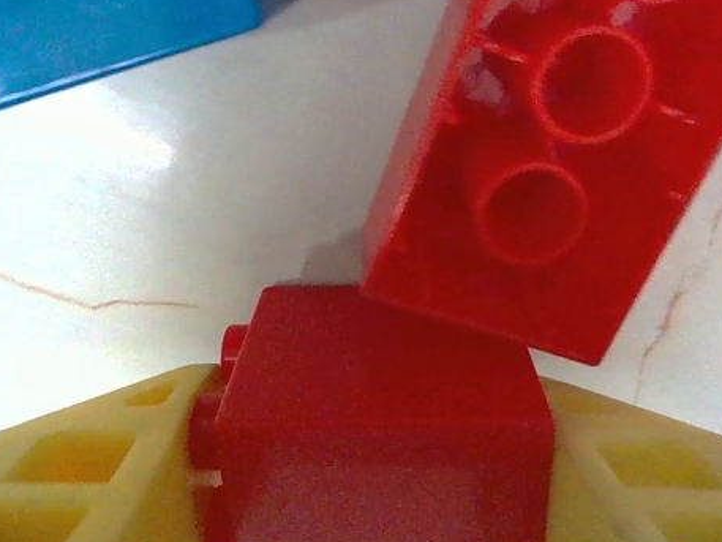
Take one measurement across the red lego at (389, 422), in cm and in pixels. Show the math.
Actual size ≈ 4.3 cm
Endpoints: (193, 422), (552, 422)
Apparent size = 552 - 193 = 359 px
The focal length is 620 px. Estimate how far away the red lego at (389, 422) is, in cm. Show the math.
Depth = focal length × actual size / apparent size = 620 × 4.3 / 359 = 7.4 cm
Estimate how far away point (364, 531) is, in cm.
7.4
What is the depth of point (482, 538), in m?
0.074
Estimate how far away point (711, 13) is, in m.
0.064
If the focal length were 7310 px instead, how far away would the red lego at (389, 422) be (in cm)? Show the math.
Depth = focal length × actual size / apparent size = 7310 × 4.3 / 359 = 87.6 cm
